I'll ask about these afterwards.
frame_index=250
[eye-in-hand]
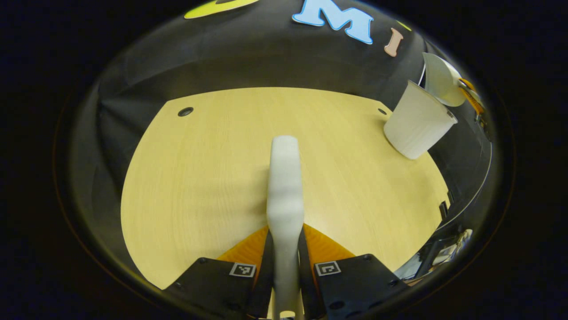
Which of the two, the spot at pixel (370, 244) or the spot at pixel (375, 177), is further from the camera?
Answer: The spot at pixel (375, 177)
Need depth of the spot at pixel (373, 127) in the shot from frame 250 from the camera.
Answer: 47.2cm
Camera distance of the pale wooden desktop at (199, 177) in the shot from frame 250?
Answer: 25.5cm
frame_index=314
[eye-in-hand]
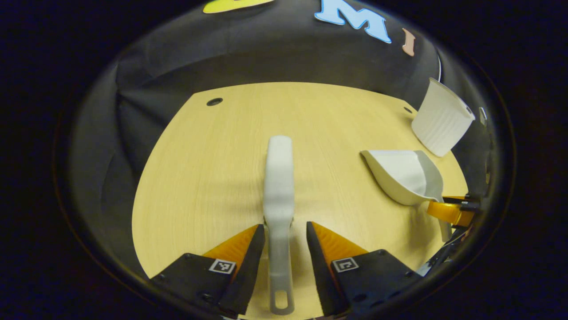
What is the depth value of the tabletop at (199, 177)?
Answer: 27.1cm
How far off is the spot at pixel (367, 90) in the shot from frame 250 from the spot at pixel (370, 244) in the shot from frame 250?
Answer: 83.2cm
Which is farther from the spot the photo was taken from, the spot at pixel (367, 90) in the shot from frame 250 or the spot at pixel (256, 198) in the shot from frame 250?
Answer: The spot at pixel (367, 90) in the shot from frame 250
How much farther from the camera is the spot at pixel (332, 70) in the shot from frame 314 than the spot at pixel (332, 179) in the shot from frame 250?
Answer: 17.0cm
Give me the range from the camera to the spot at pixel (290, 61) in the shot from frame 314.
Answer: 41.4cm
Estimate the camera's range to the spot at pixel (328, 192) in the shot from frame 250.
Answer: 28.0cm
